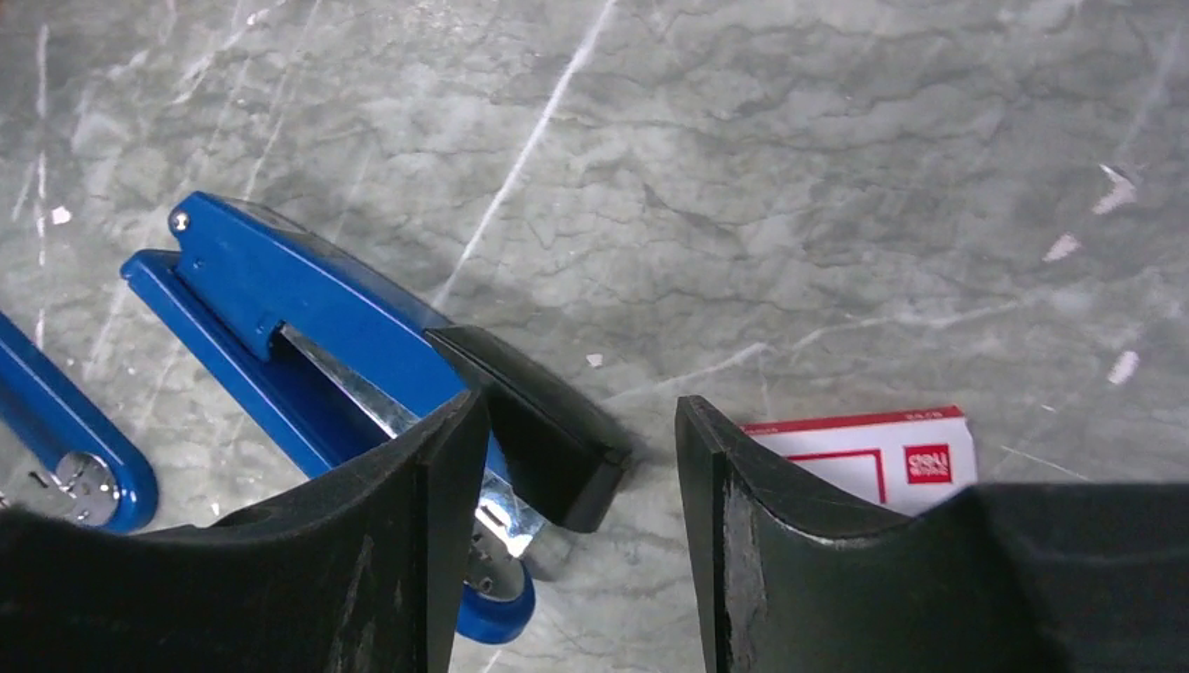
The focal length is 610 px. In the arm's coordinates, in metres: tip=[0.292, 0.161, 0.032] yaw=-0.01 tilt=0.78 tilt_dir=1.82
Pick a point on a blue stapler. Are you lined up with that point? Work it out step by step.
Blue stapler: pixel (333, 354)
Going straight down, the gripper lands at: (608, 388)
Gap right in the image ~ -0.070 m
Gap up in the image ~ 0.012 m
Image right, in the arm's axes = (cos(yaw), sin(yaw)) = (cos(-0.01), sin(-0.01)) = (1.000, -0.010)
Image up, in the arm's axes = (-sin(yaw), cos(yaw)) = (0.010, 1.000)
Move = gap right * image right + gap up * image up = -0.070 * (1.000, -0.010) + 0.012 * (0.010, 1.000) = (-0.070, 0.013) m
New position = tip + move = (0.292, 0.161) + (-0.070, 0.013) = (0.222, 0.174) m
Distance to move = sqrt((-0.070)**2 + 0.013**2) = 0.071 m
Lined up (within 0.02 m)? 0.071 >= 0.02, so no
